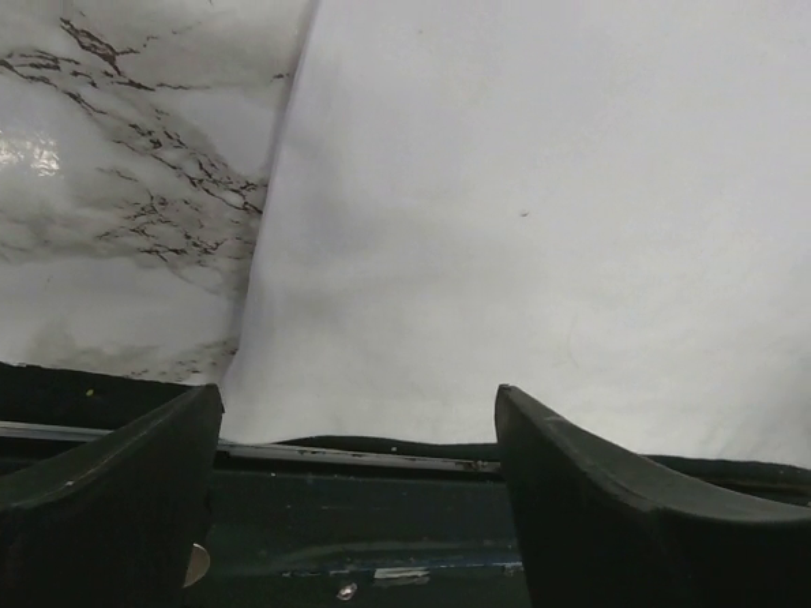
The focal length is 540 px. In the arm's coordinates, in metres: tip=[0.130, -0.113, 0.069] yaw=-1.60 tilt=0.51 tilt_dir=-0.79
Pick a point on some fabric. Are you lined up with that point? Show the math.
Fabric: at (548, 198)
Going straight down, the gripper lands at: (306, 314)
Offset right in the image ≈ 0.099 m
Offset up in the image ≈ 0.033 m
Image right, in the arm's axes = (cos(yaw), sin(yaw)) = (cos(-1.60), sin(-1.60)) = (-0.029, -1.000)
Image up, in the arm's axes = (-sin(yaw), cos(yaw)) = (1.000, -0.029)
Move = offset right × image right + offset up × image up = 0.099 × (-0.029, -1.000) + 0.033 × (1.000, -0.029) = (0.030, -0.100) m
Target = tip + move = (0.130, -0.113) + (0.030, -0.100) = (0.160, -0.213) m
Length of the move = √(0.030² + (-0.100)²) = 0.104 m
Lined up (within 0.02 m)? 0.104 ≥ 0.02, so no
